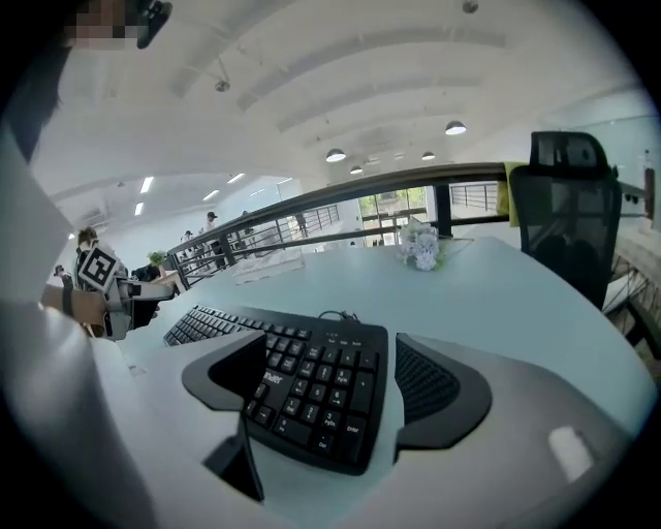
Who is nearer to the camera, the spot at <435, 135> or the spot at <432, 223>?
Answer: the spot at <432, 223>
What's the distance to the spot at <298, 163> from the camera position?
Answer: roughly 4.76 metres
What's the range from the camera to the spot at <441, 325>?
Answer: roughly 0.18 metres
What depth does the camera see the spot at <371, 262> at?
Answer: roughly 0.45 metres
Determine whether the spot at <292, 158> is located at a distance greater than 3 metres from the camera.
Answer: yes
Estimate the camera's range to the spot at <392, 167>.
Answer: roughly 5.80 metres
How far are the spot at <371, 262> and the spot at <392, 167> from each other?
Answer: roughly 6.99 metres
